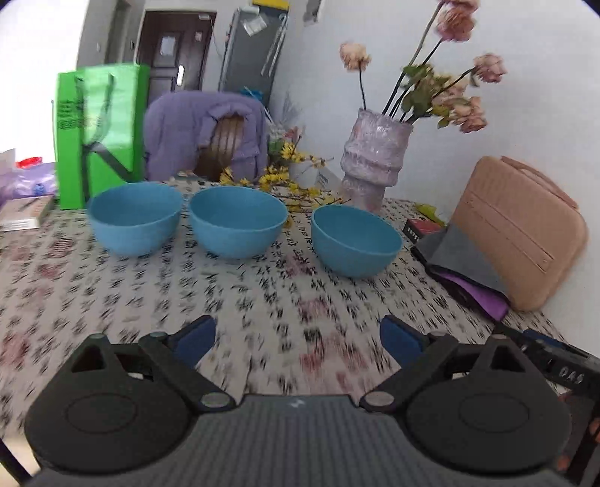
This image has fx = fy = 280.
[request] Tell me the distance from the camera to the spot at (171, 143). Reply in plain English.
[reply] 96.7 cm or so.
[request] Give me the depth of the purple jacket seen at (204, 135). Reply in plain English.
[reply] The camera is 100.9 cm from the purple jacket seen at (204, 135).
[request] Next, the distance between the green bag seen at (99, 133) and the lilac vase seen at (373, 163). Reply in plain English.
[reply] 53.0 cm
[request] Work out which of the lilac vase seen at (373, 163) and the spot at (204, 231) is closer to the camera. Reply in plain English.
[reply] Closer: the spot at (204, 231)
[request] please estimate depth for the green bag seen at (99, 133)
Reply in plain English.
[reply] I'd estimate 36.7 cm.
